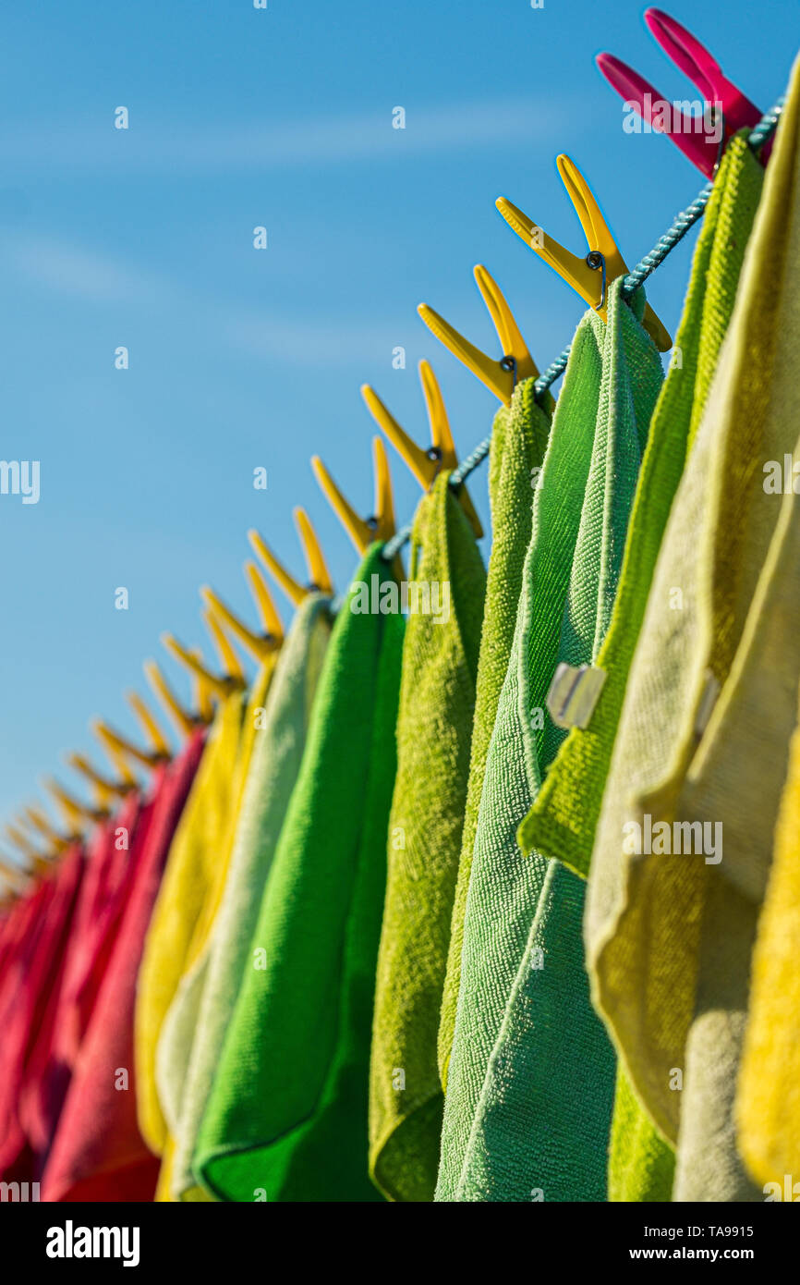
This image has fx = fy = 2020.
Counting whichever dimension is longest, which is bigger, the terry cloth towel at (x=644, y=543) or the yellow clothespin at (x=596, y=259)?
[A] the terry cloth towel [B] the yellow clothespin
Answer: A
how far is it the terry cloth towel at (x=644, y=543) to the yellow clothespin at (x=596, y=259)
[A] 3.6 inches [B] 6.8 inches
Answer: B
Which is at a greater distance from the camera, the yellow towel at (x=181, y=909) or the terry cloth towel at (x=644, y=543)?
[A] the terry cloth towel [B] the yellow towel
Answer: B
Which one is deeper in the image, the yellow clothespin at (x=596, y=259) or the red towel at (x=107, y=1042)?
[A] the red towel [B] the yellow clothespin
Answer: A
